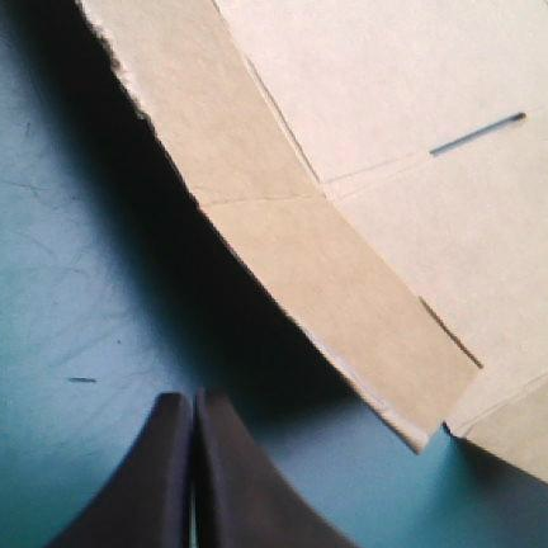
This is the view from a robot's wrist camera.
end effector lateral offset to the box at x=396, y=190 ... Right by 3.5 inches
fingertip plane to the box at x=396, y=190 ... 6.4 inches
